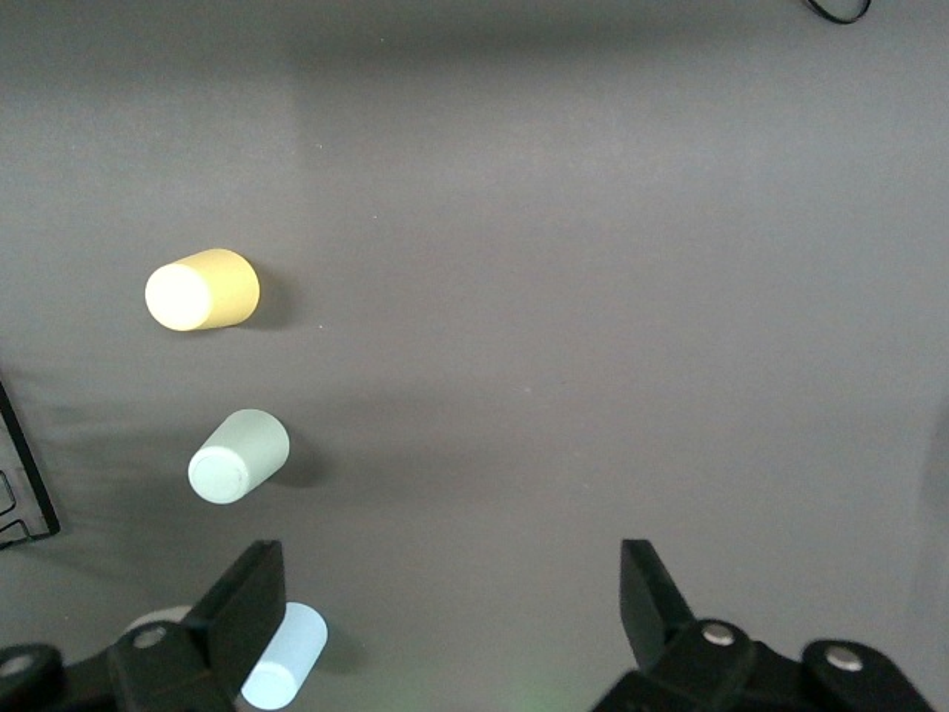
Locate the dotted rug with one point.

Not in frame.

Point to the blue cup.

(285, 657)

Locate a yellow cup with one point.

(199, 289)

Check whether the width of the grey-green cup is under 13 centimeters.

Yes.

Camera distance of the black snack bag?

Not found.

